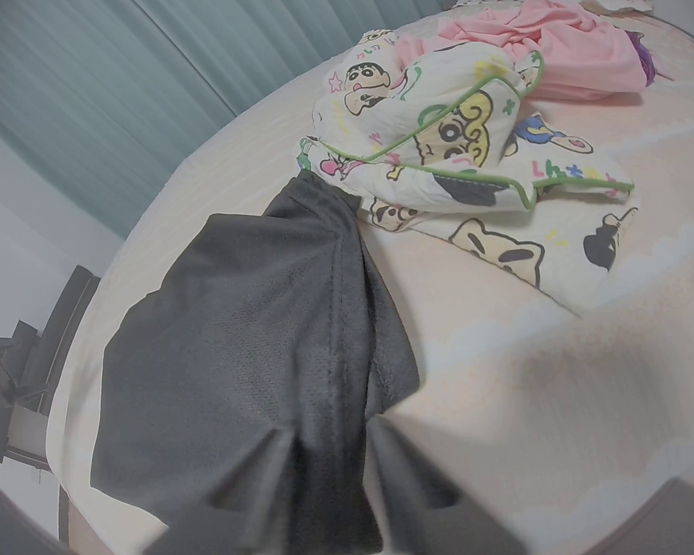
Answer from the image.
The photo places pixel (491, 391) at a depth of 8.1 cm.
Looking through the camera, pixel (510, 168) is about 10.6 cm away.
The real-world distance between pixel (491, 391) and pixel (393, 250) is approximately 8.8 cm.
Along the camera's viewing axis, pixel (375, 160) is 14.0 cm out.
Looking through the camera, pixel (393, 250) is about 14.2 cm away.
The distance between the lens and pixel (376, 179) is 13.9 cm.
